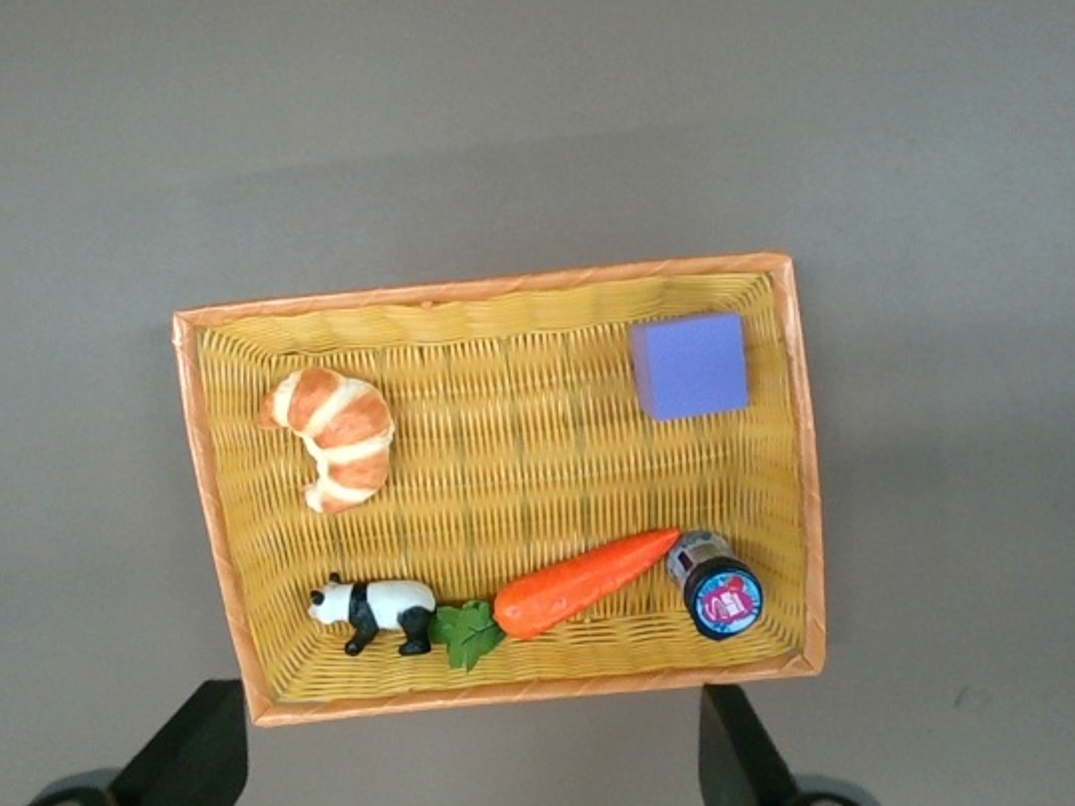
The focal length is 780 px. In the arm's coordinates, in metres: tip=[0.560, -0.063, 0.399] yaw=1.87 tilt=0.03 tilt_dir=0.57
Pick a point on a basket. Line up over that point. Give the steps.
Basket: pixel (529, 459)
Going straight down, the gripper lands at: (503, 460)
Gap right in the image ≈ 0.019 m
Gap up in the image ≈ 0.000 m
Image right, in the arm's axes = (cos(yaw), sin(yaw)) = (cos(1.87), sin(1.87)) = (-0.295, 0.956)
Image up, in the arm's axes = (-sin(yaw), cos(yaw)) = (-0.956, -0.295)
Move = gap right * image right + gap up * image up = 0.019 * (-0.295, 0.956) + 0.000 * (-0.956, -0.295) = (-0.006, 0.018) m
Target = tip + move = (0.560, -0.063) + (-0.006, 0.018) = (0.554, -0.045) m
Distance to move = sqrt((-0.006)^2 + 0.018^2) = 0.019 m
Lined up to begin with (within 0.02 m)? 0.019 < 0.02, so yes
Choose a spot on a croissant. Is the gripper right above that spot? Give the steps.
Croissant: pixel (340, 413)
Going straight down, the gripper lands at: (503, 460)
Gap right in the image ≈ -0.106 m
Gap up in the image ≈ 0.041 m
Image right, in the arm's axes = (cos(yaw), sin(yaw)) = (cos(1.87), sin(1.87)) = (-0.295, 0.956)
Image up, in the arm's axes = (-sin(yaw), cos(yaw)) = (-0.956, -0.295)
Move = gap right * image right + gap up * image up = -0.106 * (-0.295, 0.956) + 0.041 * (-0.956, -0.295) = (-0.008, -0.113) m
Target = tip + move = (0.560, -0.063) + (-0.008, -0.113) = (0.552, -0.176) m
Distance to move = sqrt((-0.008)^2 + (-0.113)^2) = 0.113 m
Lined up (within 0.02 m)? 0.113 >= 0.02, so no
